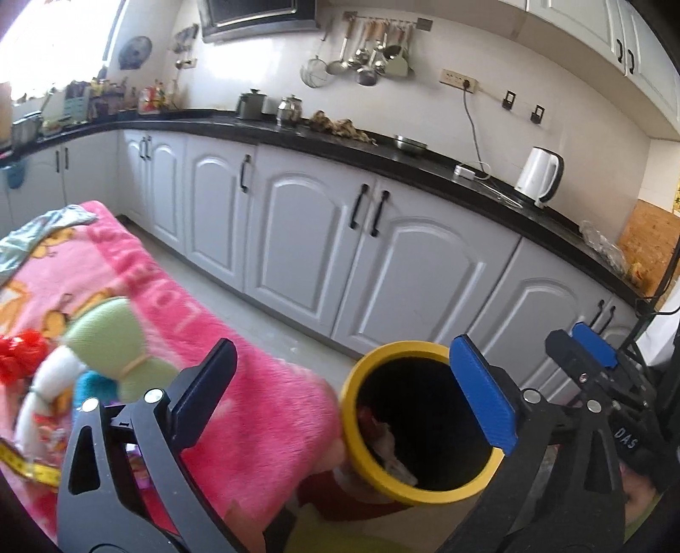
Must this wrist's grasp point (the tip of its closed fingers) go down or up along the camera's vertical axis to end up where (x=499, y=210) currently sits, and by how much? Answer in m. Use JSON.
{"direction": "up", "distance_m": 0.174}

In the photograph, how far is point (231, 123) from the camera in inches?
29.98

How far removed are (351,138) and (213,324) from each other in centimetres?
92.5

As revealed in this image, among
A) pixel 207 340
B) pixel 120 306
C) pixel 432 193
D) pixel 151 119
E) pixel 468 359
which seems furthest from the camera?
pixel 151 119

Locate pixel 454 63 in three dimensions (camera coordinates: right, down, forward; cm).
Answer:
(49.6, -90.1, 78.9)

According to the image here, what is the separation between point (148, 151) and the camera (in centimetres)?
94.8

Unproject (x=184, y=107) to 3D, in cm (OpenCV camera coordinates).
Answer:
(-115.3, -120.8, 141.1)

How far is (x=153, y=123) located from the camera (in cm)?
84.9

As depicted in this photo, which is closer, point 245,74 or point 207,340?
point 207,340

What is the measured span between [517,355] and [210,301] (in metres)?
1.20

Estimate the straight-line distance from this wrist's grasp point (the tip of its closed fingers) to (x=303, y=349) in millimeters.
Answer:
901

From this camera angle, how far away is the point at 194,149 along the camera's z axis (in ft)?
2.70

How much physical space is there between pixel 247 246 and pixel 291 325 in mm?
367

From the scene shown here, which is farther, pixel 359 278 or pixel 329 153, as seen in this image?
pixel 359 278

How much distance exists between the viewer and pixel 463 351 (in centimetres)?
9.6

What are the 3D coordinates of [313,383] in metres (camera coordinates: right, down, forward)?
(-0.029, 0.122, 0.265)

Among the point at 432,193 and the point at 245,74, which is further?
the point at 245,74

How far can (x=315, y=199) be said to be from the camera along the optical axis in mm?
720

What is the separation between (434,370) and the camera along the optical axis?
16.35 inches

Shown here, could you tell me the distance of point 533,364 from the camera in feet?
2.09

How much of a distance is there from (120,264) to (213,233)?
0.68 meters

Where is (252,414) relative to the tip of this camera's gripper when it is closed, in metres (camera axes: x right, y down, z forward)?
(-0.081, 0.099, 0.078)

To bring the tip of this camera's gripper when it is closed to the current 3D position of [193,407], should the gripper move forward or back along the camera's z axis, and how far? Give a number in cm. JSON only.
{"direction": "back", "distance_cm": 6.3}

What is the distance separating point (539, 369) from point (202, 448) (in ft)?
3.05

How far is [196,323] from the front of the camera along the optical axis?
0.28 m

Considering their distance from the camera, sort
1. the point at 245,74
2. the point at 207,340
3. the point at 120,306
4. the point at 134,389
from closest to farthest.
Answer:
the point at 134,389
the point at 120,306
the point at 207,340
the point at 245,74

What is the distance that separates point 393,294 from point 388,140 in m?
0.70
